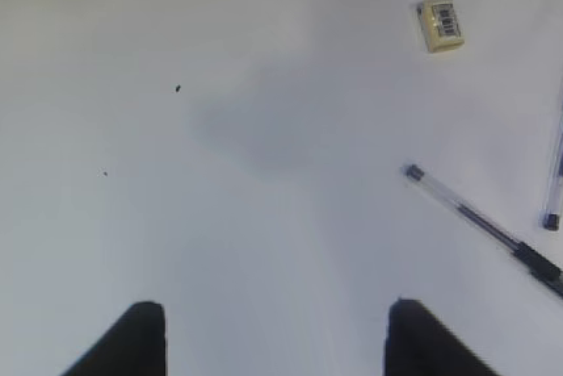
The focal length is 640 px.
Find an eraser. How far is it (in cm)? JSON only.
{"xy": [440, 25], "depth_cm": 41.8}
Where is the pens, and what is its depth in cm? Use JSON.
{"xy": [503, 238], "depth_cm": 40.4}
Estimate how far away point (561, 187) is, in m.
0.42
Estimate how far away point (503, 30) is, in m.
0.44
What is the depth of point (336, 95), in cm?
40.3
